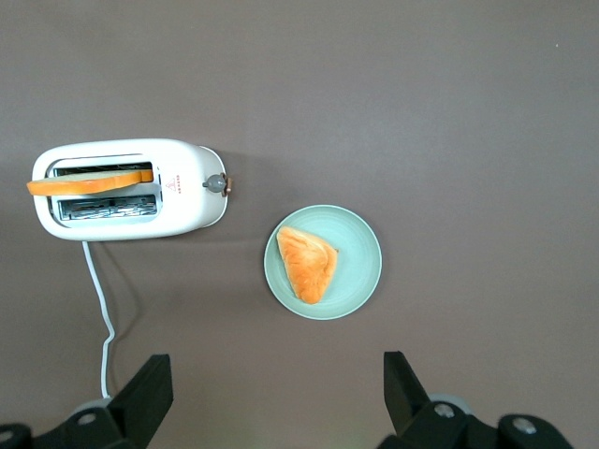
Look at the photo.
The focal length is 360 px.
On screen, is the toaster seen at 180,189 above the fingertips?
Yes.
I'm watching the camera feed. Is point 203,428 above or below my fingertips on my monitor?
Below.
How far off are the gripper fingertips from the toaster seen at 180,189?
356 mm.
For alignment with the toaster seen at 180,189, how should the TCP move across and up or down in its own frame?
Left by 150 mm and up by 60 mm.
